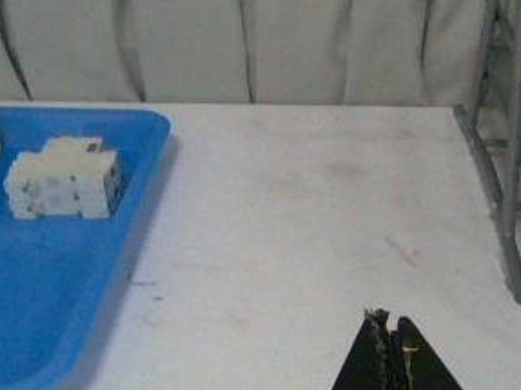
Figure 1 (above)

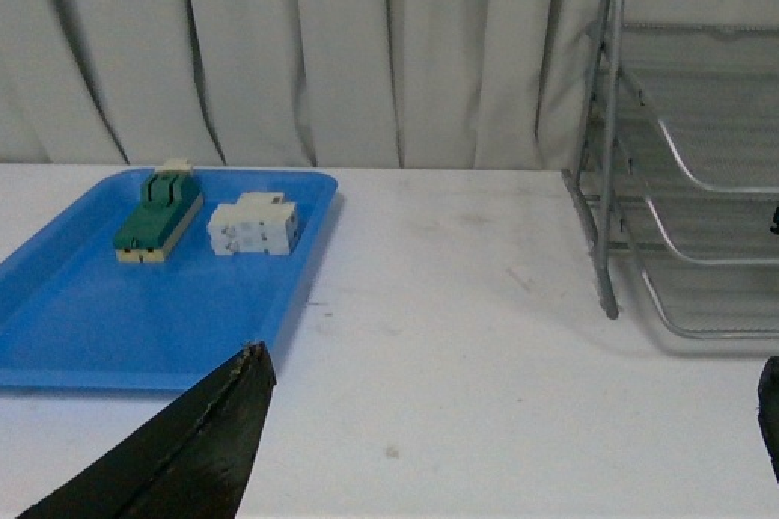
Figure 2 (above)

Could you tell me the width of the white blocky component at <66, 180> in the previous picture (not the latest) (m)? About 0.085 meters
